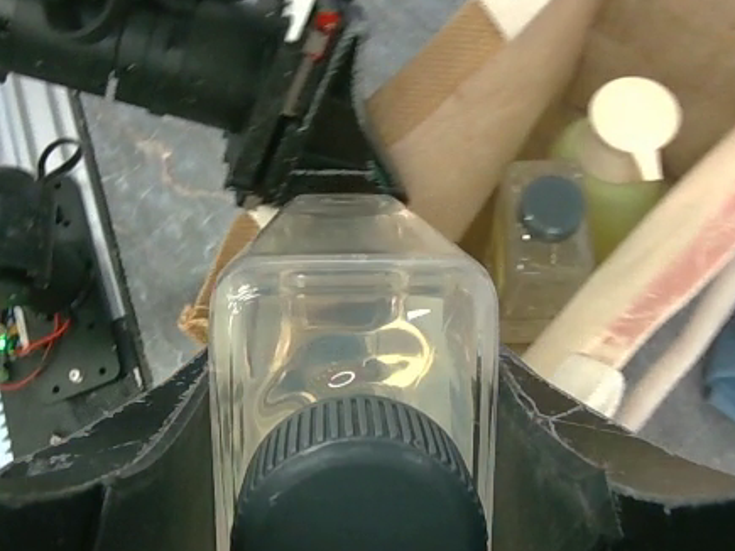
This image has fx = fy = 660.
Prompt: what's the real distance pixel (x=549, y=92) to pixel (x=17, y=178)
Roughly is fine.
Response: 365 millimetres

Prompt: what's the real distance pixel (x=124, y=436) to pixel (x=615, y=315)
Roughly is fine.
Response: 255 millimetres

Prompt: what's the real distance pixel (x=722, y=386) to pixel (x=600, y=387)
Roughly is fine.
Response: 265 millimetres

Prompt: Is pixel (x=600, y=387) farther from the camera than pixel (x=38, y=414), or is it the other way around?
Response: pixel (x=38, y=414)

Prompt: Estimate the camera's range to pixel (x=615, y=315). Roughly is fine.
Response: 297 millimetres

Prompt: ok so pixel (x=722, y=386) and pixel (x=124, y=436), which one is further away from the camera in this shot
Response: pixel (x=722, y=386)

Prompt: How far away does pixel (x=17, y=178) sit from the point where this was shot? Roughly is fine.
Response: 450 millimetres

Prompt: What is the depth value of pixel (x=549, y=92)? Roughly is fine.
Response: 430 millimetres

